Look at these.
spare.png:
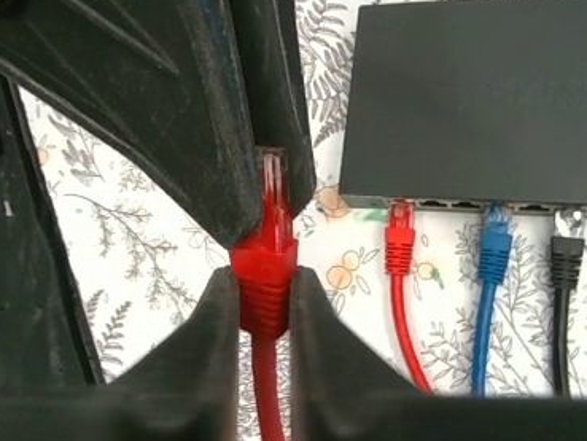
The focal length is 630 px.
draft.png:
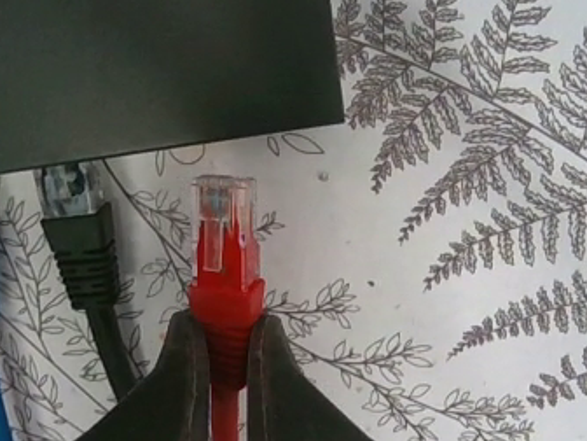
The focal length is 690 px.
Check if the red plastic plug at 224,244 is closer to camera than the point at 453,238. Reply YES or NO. YES.
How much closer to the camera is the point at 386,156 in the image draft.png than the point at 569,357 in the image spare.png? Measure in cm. 12.1 centimetres.
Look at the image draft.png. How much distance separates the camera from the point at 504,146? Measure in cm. ~14.8 centimetres.
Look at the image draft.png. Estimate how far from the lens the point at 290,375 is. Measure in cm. ~10.5 centimetres.
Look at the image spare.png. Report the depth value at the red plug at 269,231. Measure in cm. ~13.0 centimetres.
